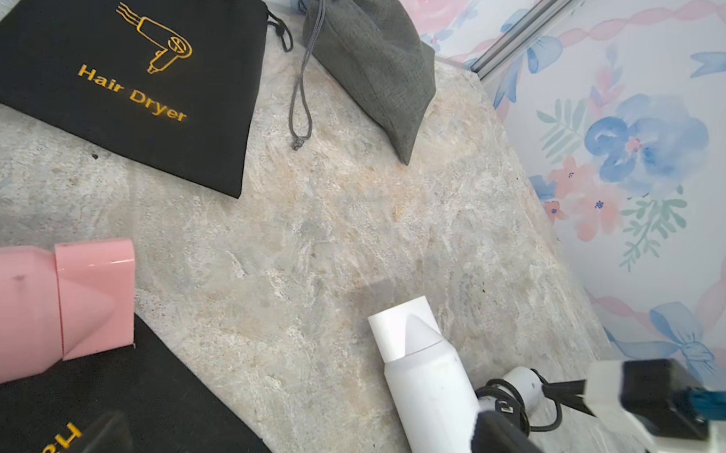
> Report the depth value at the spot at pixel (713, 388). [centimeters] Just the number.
61.7
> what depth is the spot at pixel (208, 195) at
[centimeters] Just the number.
29.6
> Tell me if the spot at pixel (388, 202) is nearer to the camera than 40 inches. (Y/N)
Y
